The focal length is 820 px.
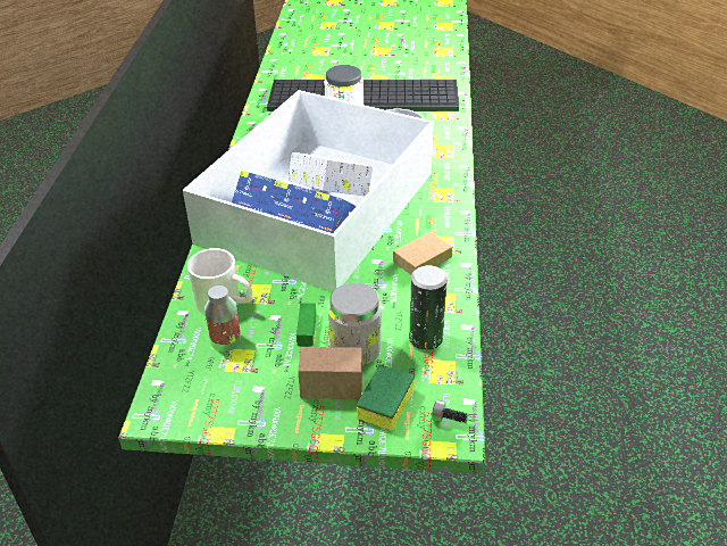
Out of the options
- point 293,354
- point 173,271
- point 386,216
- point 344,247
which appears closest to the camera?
point 293,354

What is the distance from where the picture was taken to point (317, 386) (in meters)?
1.19

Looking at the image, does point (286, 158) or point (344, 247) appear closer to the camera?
point (344, 247)

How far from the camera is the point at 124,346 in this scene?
1.67 metres

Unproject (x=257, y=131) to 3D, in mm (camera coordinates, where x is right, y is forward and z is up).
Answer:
(-205, 1580, 273)

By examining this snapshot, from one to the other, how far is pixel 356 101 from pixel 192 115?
21.76 inches

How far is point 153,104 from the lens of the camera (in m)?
1.79

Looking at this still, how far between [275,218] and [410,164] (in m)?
0.32

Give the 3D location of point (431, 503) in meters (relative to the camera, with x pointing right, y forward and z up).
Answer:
(0.174, 2.131, -0.592)

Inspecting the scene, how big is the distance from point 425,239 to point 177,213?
0.79 meters

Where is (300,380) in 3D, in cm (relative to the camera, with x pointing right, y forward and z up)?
(-9.1, 118.7, -15.5)

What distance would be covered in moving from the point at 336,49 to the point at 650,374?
4.305 ft

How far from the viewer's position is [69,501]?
4.694ft

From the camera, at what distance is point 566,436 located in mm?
2295

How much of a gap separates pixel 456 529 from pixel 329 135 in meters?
1.04

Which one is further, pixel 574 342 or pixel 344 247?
pixel 574 342

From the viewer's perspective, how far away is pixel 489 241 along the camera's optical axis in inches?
116.48

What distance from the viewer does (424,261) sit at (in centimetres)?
141.5

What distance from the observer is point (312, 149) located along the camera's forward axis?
5.694 feet

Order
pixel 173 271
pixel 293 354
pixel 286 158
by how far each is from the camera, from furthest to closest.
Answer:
pixel 173 271 > pixel 286 158 > pixel 293 354

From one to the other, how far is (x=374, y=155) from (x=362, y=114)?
0.303 ft

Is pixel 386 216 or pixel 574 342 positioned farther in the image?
pixel 574 342

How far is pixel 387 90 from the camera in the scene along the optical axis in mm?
1906
